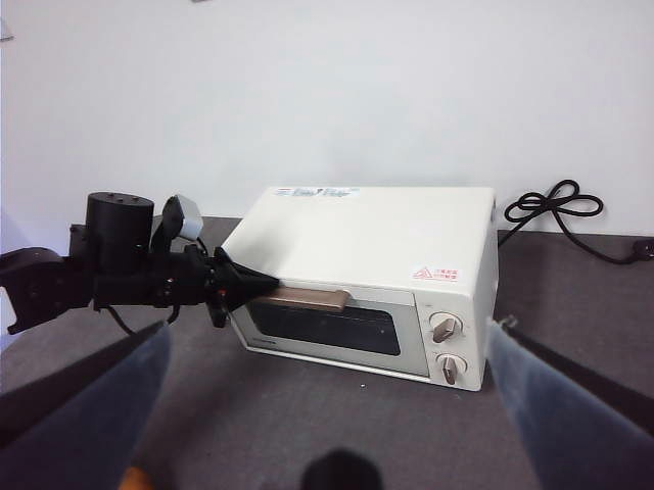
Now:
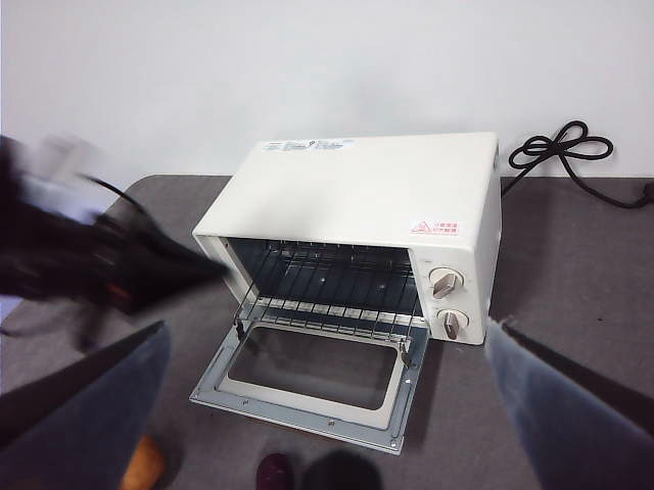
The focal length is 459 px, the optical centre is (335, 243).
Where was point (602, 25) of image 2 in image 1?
[591, 94]
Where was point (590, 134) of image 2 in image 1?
[581, 192]
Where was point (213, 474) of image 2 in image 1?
out of view
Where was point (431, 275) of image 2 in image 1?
[432, 319]
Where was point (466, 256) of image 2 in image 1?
[465, 302]
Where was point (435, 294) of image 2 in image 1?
[435, 338]
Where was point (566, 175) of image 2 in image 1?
[560, 230]
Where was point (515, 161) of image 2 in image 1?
[510, 215]
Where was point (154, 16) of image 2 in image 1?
[177, 69]
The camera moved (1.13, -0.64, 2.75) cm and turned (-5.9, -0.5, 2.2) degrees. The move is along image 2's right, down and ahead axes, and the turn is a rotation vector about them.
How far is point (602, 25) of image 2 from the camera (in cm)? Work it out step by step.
Match in image 1: (591, 94)
Lens distortion: small
Without the rotation = (591, 94) rotated by (5.9, 0.5, -2.2) degrees = (600, 28)
Shift in y = 28 − 25 = 3 px, too small to triangulate
Depth ≈ 60.0 cm
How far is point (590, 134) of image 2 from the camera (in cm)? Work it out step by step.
Match in image 1: (581, 192)
Lens distortion: small
Without the rotation = (581, 192) rotated by (5.9, 0.5, -2.2) degrees = (588, 133)
Shift in x = 588 − 590 = -2 px, too small to triangulate
Depth ≈ 71.4 cm
